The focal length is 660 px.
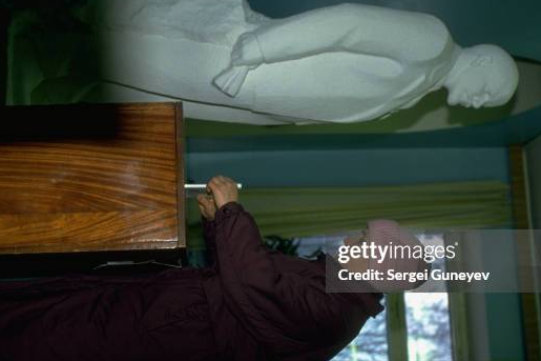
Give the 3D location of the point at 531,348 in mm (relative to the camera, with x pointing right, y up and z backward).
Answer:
(1401, -904, -3568)

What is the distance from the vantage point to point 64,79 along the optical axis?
1.81 meters

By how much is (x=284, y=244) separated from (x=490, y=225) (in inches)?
45.7

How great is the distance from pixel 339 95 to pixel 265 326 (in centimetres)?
65

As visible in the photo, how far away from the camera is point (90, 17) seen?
1.71 meters

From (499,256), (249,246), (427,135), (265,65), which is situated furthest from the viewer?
(427,135)

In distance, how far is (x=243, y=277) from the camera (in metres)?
1.25

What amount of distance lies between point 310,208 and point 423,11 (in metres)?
1.51

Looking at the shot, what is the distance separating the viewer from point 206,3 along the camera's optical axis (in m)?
1.66

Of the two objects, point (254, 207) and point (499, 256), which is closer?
point (499, 256)

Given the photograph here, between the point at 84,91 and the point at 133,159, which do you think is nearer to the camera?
the point at 133,159

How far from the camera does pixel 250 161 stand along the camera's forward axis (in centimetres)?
362

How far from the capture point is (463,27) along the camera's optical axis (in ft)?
7.81

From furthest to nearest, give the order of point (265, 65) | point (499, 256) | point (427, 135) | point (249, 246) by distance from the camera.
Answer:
1. point (427, 135)
2. point (499, 256)
3. point (265, 65)
4. point (249, 246)

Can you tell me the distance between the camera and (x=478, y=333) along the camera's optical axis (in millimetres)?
3634

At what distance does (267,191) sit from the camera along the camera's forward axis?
3597 mm

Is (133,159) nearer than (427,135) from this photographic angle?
Yes

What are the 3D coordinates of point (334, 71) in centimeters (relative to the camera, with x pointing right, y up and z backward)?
(16, 27, -163)

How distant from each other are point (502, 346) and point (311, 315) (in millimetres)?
2700

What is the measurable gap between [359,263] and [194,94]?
2.03 ft

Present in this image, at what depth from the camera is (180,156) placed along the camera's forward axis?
1355 millimetres

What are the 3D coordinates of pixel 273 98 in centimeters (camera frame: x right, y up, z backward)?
(1, 20, -166)

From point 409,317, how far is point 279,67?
2414 mm
